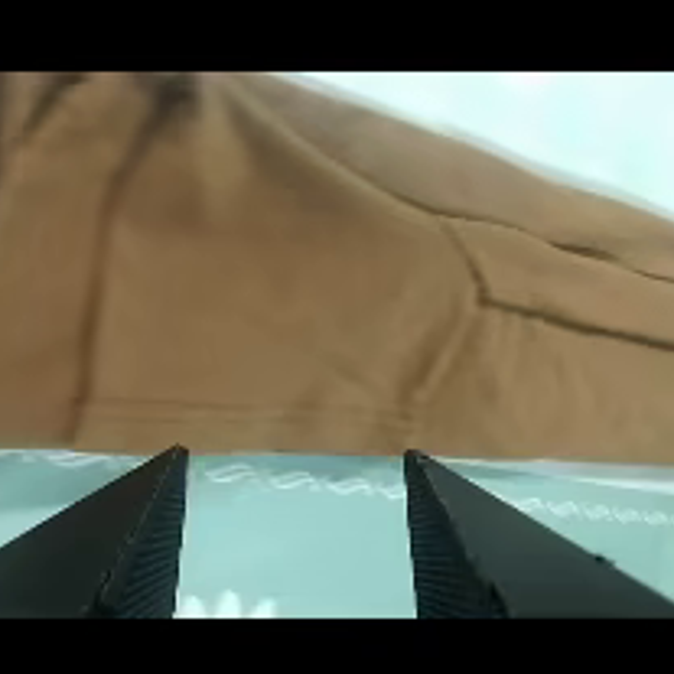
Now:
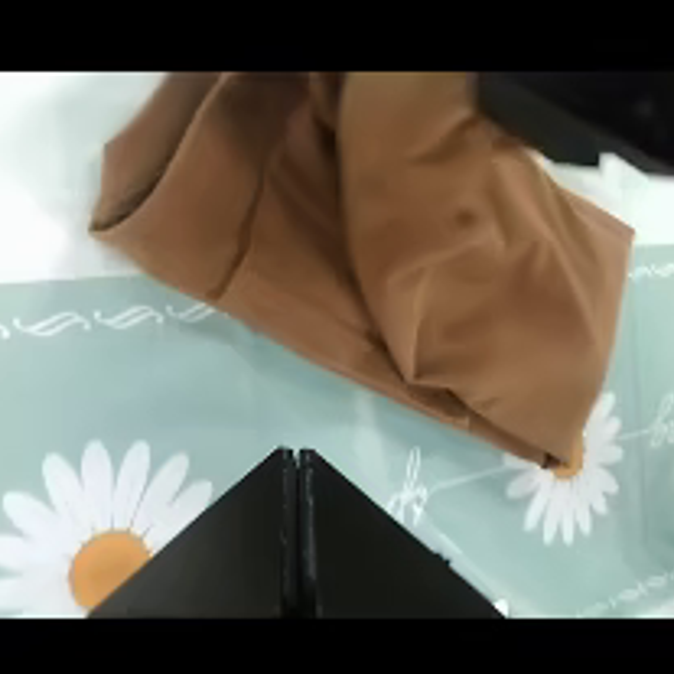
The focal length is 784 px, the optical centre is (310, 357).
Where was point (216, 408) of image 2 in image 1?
[349, 582]
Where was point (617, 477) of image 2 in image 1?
out of view
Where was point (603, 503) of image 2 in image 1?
out of view
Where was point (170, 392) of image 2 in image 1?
[316, 558]
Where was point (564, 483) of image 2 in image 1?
out of view
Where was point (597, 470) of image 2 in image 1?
out of view
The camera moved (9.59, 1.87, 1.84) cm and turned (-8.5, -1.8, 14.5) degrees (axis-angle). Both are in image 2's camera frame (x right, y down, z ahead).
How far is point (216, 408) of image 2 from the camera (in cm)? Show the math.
Match in image 1: (349, 582)
Lens distortion: small
Corrected for the turn = (349, 582) rotated by (8.5, 1.8, -14.5) degrees = (411, 443)
Parallax in x = 411 - 216 = 195 px
Pixels from centre = 411 - 310 = 101 px
Depth = (focal length · move right - pixels from centre · move ahead) / parallax = (784 · 9.59 - 101 · 1.84) / 195 = (7518.56 - 185.84) / 195 = 7332.72 / 195 = 37.6 cm
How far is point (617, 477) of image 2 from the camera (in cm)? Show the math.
Match in image 1: out of view, so can't triangulate
Depth ≈ 53.5 cm
